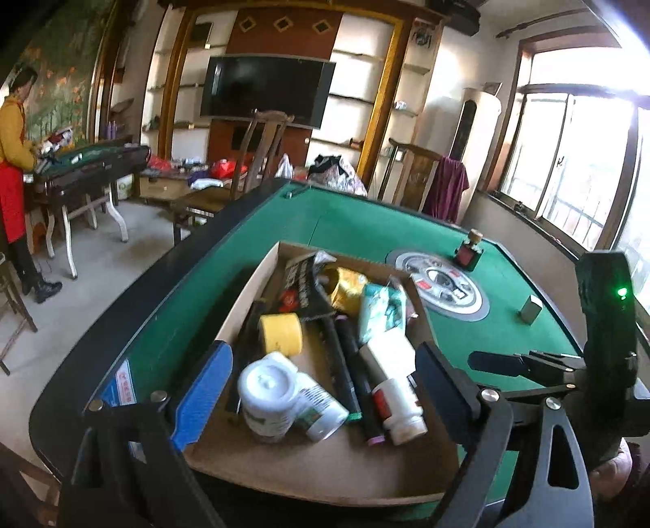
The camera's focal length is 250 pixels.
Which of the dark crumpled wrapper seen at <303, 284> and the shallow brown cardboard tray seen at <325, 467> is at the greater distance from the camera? The dark crumpled wrapper.
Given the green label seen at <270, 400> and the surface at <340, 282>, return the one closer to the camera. The green label seen at <270, 400>.
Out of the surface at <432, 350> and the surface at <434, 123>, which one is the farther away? The surface at <434, 123>.
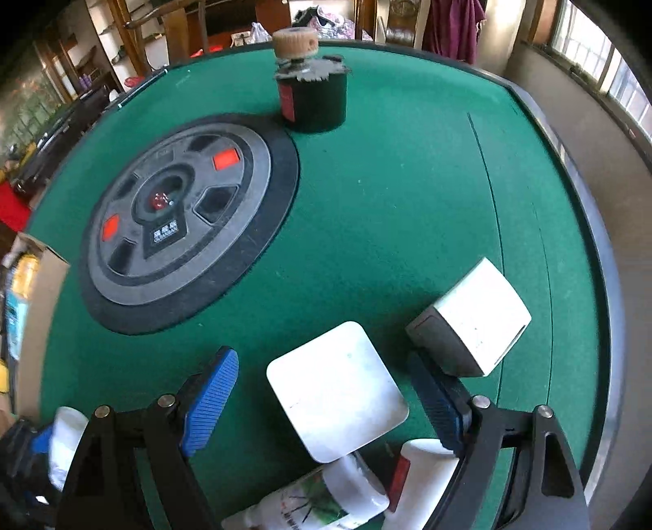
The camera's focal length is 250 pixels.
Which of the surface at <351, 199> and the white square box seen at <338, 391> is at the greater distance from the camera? The surface at <351, 199>.
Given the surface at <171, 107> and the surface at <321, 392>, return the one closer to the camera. The surface at <321, 392>.
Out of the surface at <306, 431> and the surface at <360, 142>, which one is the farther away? The surface at <360, 142>.
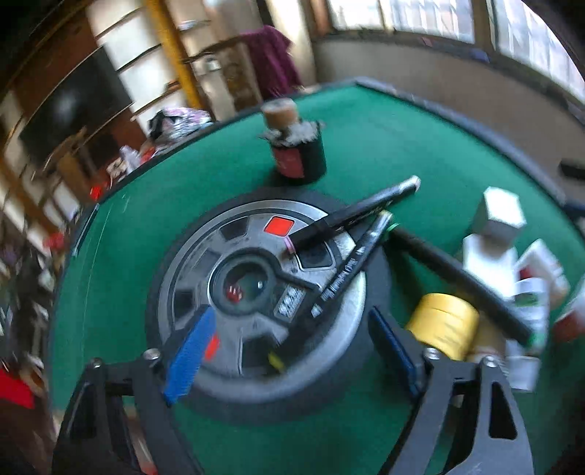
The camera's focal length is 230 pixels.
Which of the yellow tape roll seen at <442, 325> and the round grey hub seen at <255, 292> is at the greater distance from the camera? The round grey hub.
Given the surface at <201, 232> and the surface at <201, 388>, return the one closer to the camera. The surface at <201, 388>.
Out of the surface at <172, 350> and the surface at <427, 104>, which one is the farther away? The surface at <427, 104>.
